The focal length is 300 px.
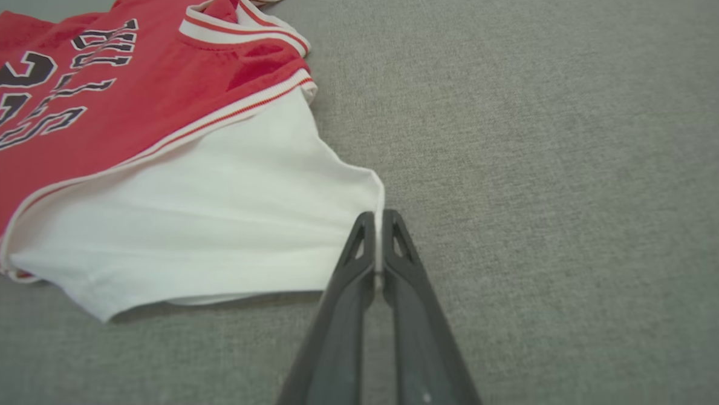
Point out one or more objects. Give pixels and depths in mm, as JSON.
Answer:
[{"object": "jersey", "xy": [101, 118], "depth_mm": 167}]

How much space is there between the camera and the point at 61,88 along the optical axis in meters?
0.198

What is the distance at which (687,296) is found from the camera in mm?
90

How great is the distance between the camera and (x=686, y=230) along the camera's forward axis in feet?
0.327

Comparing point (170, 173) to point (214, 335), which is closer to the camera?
point (214, 335)

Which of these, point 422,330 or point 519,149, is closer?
point 422,330

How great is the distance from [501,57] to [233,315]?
18.4 centimetres

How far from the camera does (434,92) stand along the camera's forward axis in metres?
0.154

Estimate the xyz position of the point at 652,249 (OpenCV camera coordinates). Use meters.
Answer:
(0.103, 0.017, 0.099)

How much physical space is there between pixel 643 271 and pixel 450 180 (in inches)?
2.84

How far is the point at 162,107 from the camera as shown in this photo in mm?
165

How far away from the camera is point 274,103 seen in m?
0.151

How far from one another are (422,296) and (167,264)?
10.3cm

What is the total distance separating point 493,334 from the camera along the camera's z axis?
0.309ft

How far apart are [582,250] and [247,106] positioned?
0.522 ft

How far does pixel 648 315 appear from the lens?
89mm

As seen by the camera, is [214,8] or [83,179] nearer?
[83,179]

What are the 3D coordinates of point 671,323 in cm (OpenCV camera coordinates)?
(9.7, 3.8, 8.7)
